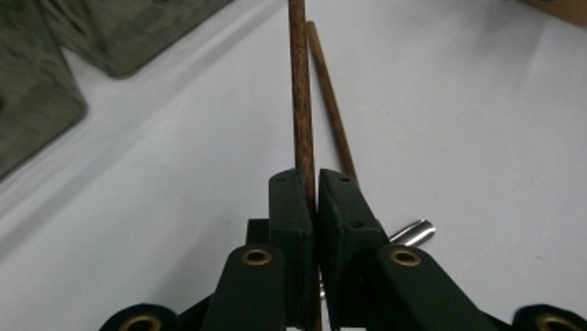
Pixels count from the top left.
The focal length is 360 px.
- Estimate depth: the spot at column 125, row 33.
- 0.186 metres
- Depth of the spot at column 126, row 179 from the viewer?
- 0.171 metres
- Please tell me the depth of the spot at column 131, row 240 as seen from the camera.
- 0.155 metres
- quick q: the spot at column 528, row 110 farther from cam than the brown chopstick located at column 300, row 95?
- Yes
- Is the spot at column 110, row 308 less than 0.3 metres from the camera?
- Yes
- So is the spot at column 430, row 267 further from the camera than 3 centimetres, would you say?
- Yes
